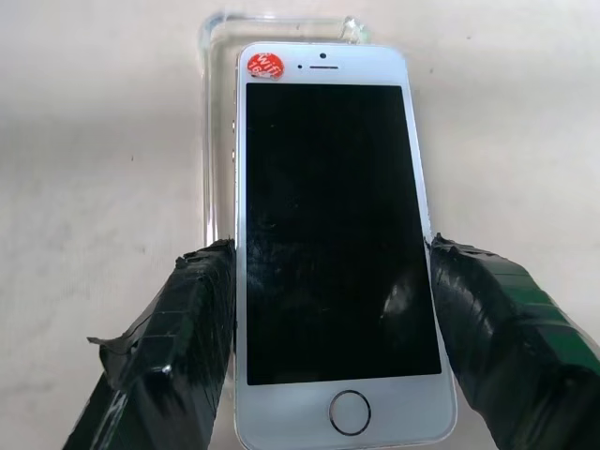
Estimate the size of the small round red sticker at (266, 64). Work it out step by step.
Physical size ≈ 1.1 cm
Endpoints: (248, 62), (283, 67)
Apparent size = √((283 − 248)² + (67 − 62)²) = 35 px
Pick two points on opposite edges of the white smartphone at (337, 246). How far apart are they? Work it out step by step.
Physical size ≈ 5.2 cm
Endpoints: (236, 246), (425, 246)
Apparent size = 425 − 236 = 189 px
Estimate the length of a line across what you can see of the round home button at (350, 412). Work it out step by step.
Physical size ≈ 1.0 cm
Endpoints: (329, 412), (370, 412)
Apparent size = 370 − 329 = 41 px
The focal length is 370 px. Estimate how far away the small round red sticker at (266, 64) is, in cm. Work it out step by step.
Depth = focal length × physical size ÷ apparent size = 370 × 1.1 ÷ 35 = 11.6 cm
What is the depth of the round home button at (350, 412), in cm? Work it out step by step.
Depth = focal length × physical size ÷ apparent size = 370 × 1.0 ÷ 41 = 9.0 cm
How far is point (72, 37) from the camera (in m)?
0.12
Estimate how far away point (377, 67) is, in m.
0.12
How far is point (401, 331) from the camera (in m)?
0.10
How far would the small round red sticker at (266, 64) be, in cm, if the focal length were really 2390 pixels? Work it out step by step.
Depth = focal length × physical size ÷ apparent size = 2390 × 1.1 ÷ 35 = 75.1 cm
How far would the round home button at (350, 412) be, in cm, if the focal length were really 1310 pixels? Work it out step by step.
Depth = focal length × physical size ÷ apparent size = 1310 × 1.0 ÷ 41 = 32.0 cm
